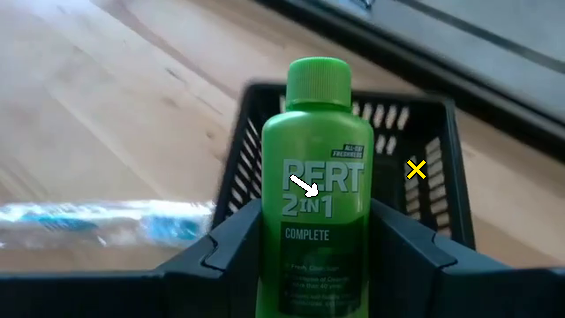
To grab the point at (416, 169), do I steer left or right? right
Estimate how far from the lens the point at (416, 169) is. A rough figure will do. about 168 millimeters
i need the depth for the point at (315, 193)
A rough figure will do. about 84 millimeters
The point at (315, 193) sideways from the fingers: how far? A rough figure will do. left 3 millimeters
